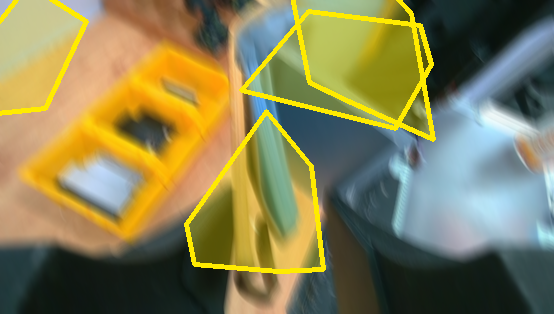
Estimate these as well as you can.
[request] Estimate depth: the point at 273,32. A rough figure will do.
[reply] About 4 in from the camera.
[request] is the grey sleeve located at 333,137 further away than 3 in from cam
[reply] Yes.
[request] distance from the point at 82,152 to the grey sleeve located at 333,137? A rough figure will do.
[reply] Estimated: 21 in.
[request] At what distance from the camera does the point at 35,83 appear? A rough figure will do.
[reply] Approximately 23 in.
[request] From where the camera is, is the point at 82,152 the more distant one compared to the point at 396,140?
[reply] Yes.
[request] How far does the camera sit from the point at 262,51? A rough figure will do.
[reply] About 4 in.
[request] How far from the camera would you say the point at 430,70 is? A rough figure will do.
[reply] Its depth is about 7 in.
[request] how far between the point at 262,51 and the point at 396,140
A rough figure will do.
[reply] Somewhere around 2 in.
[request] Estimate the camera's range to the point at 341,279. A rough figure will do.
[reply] Maybe 4 in.
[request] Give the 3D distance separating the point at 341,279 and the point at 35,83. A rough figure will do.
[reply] It's about 29 in.
